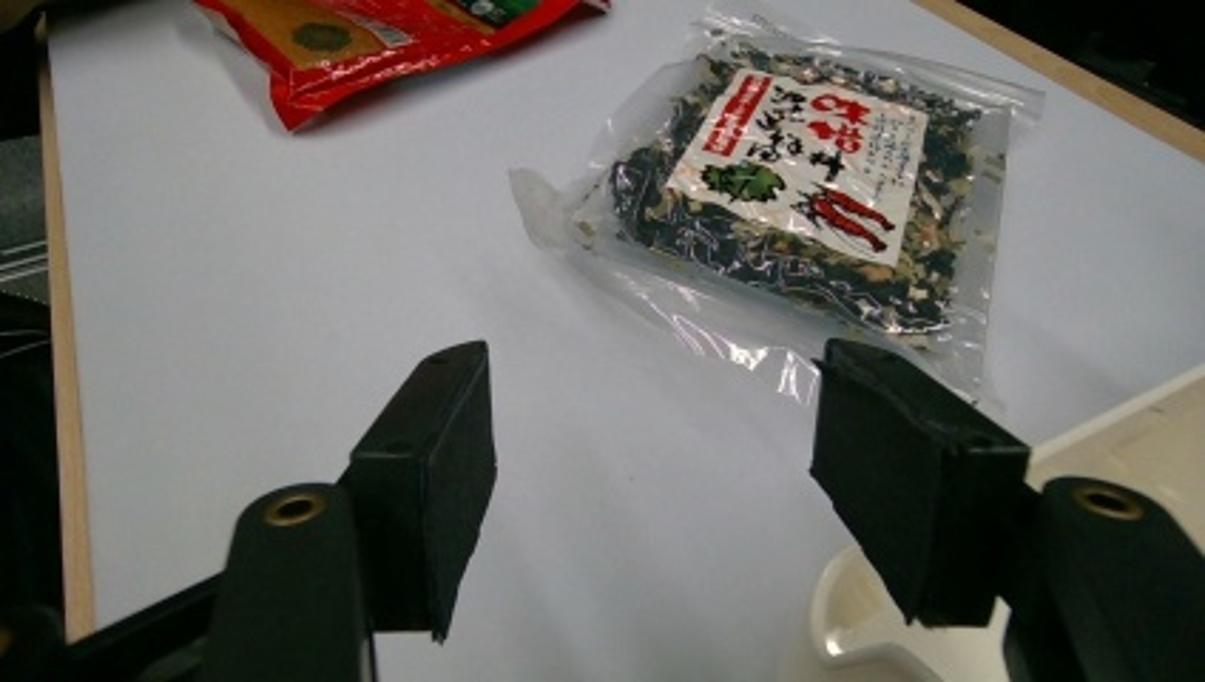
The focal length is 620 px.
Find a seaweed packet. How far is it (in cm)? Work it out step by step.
Location: (780, 211)
Edges: (594, 156), (994, 267)
Apparent size = √((994 - 594)² + (267 - 156)²) = 415 px
Physical size ≈ 17.6 cm
Distance = focal length × physical size / apparent size = 620 × 17.6 / 415 = 26.3 cm
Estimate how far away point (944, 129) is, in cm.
30.4
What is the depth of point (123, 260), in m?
0.253
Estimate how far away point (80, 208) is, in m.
0.270
